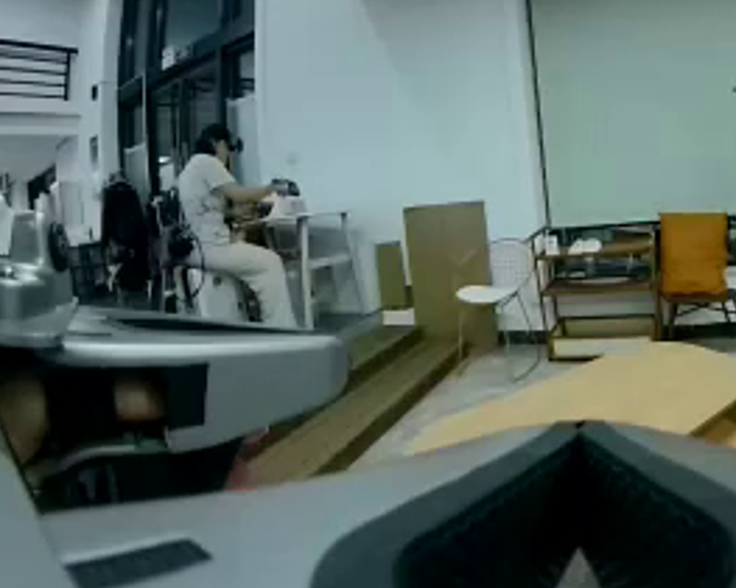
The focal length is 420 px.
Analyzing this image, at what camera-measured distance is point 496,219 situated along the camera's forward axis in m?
2.615

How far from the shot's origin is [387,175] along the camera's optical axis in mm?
3024

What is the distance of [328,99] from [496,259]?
1.776 meters

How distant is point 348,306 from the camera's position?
3353 mm

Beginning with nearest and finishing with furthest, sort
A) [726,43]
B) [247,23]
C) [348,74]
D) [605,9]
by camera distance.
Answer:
[726,43]
[605,9]
[348,74]
[247,23]

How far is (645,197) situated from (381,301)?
6.539ft

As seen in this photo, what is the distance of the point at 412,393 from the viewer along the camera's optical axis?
7.678ft

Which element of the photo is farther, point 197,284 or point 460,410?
point 197,284

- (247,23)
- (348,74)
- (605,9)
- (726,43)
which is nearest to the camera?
(726,43)

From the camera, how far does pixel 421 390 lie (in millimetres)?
2391

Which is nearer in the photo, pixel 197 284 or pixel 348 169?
pixel 197 284

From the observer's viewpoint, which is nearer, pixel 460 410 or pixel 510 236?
pixel 460 410

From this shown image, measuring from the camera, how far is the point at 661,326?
1.998 meters

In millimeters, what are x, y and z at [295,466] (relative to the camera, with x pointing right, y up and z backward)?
(-328, -707, -1887)

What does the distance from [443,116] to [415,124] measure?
0.220m

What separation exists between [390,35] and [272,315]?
6.643 ft

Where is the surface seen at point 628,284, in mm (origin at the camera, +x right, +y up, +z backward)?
(1373, 10, -2011)

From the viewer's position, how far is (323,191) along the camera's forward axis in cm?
340.5

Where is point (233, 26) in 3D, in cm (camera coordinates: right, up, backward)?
(-152.3, 249.4, -399.4)

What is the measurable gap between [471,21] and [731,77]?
5.726 feet

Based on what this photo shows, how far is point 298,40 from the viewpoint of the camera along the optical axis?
326.4cm

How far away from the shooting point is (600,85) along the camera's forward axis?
2145mm

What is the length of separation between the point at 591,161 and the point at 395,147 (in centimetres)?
136.6
